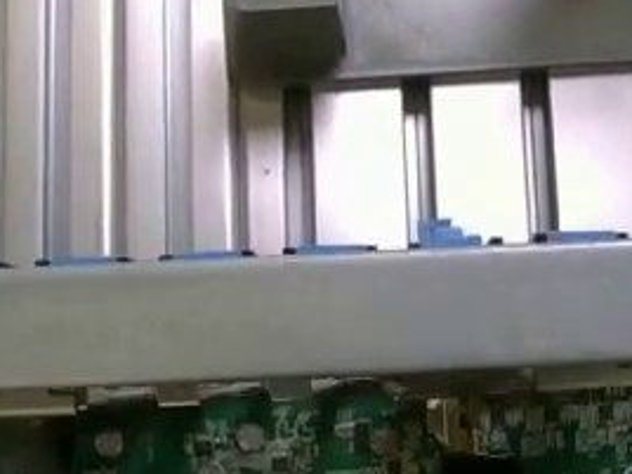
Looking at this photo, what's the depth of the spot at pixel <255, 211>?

Roughly 30 centimeters

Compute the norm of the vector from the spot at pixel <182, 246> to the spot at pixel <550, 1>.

Roughly 14 centimeters

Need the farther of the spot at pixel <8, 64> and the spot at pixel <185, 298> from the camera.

The spot at pixel <8, 64>

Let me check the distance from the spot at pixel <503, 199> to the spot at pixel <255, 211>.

Roughly 8 centimeters

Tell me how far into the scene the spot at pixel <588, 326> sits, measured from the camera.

Roughly 12 centimeters

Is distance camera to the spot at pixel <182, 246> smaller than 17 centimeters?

No

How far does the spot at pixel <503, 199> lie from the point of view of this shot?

Roughly 30 centimeters

